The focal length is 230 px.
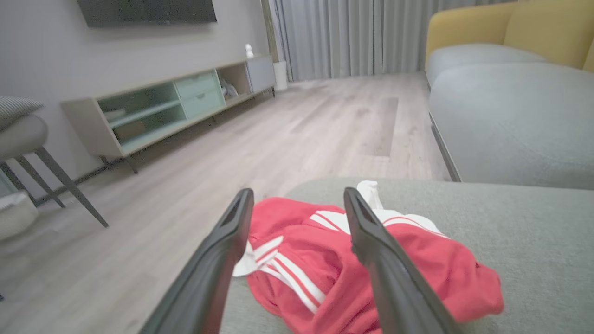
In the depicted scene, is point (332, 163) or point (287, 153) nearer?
point (332, 163)

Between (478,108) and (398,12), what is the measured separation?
285.9 centimetres

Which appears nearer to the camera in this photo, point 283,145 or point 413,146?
point 413,146

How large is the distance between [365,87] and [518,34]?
1324mm

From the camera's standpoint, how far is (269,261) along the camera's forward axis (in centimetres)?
20.8

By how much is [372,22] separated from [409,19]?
0.452 metres

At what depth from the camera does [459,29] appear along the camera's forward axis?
6.720 feet

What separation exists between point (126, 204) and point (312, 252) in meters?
1.327

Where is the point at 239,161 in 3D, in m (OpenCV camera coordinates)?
(-0.352, -0.099, 1.397)

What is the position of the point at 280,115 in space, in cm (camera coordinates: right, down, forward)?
(-15.3, -57.1, 210.4)

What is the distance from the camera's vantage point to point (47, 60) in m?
1.225

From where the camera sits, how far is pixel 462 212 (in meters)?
0.276

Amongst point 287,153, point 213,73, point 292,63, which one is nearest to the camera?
point 287,153

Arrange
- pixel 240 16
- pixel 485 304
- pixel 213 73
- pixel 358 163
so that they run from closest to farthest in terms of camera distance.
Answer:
1. pixel 485 304
2. pixel 358 163
3. pixel 213 73
4. pixel 240 16

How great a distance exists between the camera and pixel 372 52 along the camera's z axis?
3.098 metres

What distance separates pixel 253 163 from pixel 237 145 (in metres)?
0.367

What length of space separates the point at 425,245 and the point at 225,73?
8.801 ft

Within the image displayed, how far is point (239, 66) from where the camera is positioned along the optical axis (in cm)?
232.5

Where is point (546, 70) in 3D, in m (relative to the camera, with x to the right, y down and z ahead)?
(1.024, -0.440, 0.865)

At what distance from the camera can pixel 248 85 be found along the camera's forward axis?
2395 mm

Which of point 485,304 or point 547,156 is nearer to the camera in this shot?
point 485,304

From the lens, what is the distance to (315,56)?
340.5cm

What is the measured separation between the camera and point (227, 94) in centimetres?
234.2
